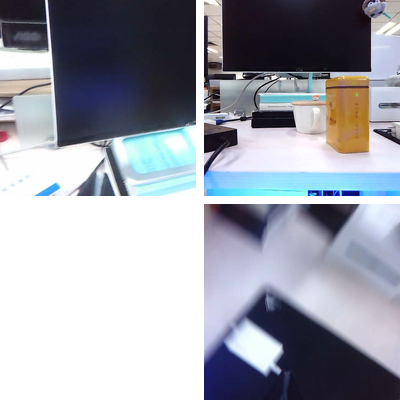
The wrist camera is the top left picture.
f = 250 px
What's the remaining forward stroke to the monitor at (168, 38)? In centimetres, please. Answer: 30.9
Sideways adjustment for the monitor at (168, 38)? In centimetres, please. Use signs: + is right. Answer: 7.7
